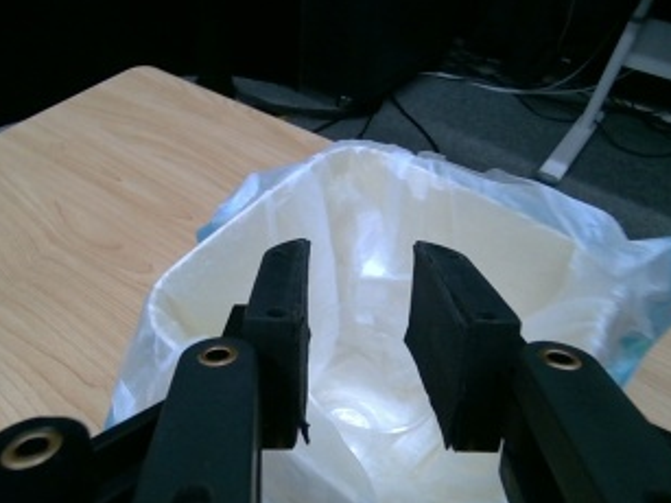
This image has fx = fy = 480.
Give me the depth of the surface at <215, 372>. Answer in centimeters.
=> 6.6cm
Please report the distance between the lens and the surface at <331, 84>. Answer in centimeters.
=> 155.6cm
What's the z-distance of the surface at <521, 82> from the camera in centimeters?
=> 181.3cm
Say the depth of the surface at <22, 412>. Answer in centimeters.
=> 30.6cm
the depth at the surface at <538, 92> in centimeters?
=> 179.1cm
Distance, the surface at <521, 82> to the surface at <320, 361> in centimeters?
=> 181.9cm
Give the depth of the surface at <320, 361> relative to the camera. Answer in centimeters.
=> 29.8cm
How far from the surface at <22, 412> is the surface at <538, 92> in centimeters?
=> 190.5cm
